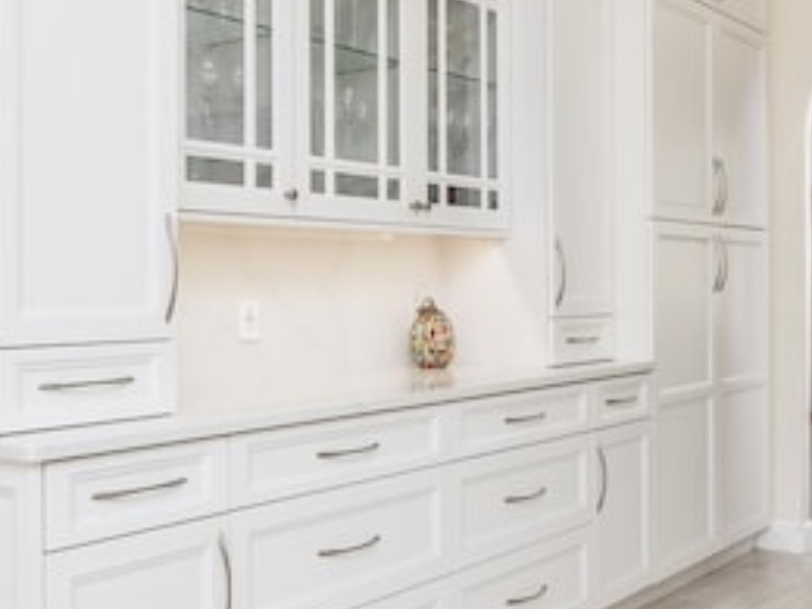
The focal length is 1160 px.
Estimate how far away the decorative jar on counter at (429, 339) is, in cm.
369.1
